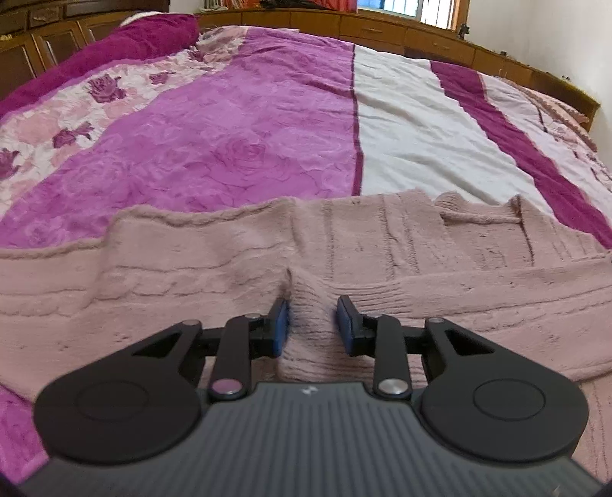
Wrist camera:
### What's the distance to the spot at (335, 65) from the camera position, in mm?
~707 millimetres

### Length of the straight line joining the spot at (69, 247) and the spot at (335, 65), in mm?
~777 millimetres

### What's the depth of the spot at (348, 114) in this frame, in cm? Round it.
~46 centimetres

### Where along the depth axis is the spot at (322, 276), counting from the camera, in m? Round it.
~0.19 metres

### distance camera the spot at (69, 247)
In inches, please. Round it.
~7 inches

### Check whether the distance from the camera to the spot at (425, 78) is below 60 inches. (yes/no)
yes

